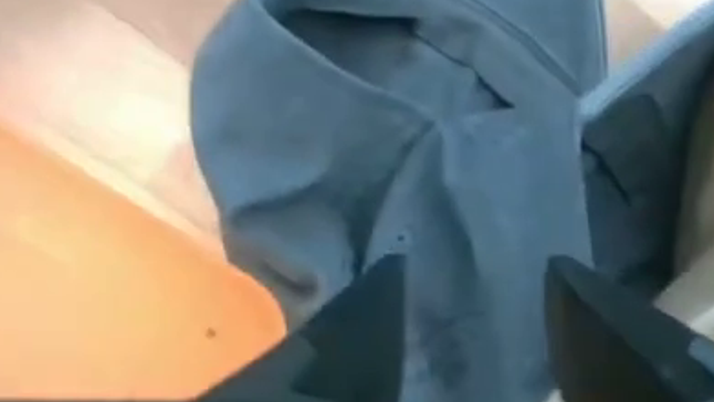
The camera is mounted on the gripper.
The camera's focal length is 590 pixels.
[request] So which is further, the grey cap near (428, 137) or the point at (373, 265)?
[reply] grey cap near (428, 137)
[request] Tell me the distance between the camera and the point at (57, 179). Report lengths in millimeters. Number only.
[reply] 231
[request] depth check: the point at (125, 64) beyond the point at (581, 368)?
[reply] yes
